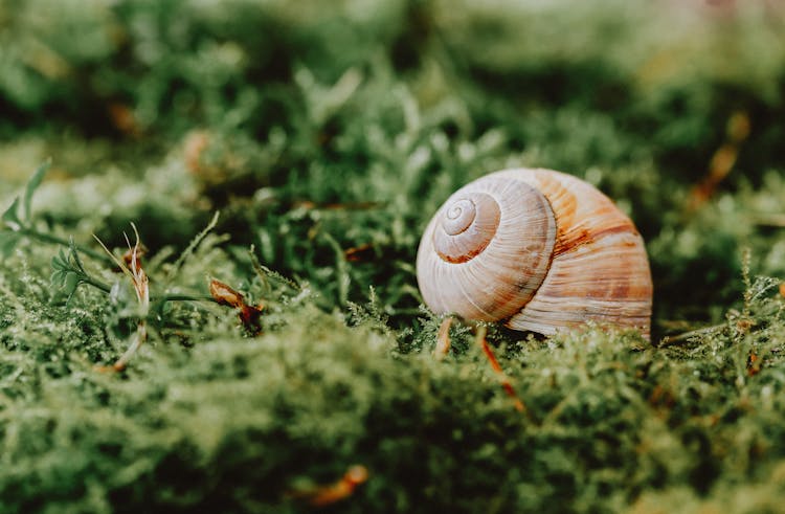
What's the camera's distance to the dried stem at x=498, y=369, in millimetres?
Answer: The camera is 109 mm from the dried stem at x=498, y=369.
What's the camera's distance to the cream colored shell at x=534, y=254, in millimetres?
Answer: The camera is 117 mm from the cream colored shell at x=534, y=254.
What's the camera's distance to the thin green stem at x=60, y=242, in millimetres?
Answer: The camera is 111 mm from the thin green stem at x=60, y=242.
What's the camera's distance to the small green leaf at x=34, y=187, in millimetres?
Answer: The camera is 108 mm from the small green leaf at x=34, y=187.
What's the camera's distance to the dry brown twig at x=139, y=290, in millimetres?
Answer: The camera is 113 mm from the dry brown twig at x=139, y=290.
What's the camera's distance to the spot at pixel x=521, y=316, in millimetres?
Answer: The camera is 120 mm from the spot at pixel x=521, y=316.
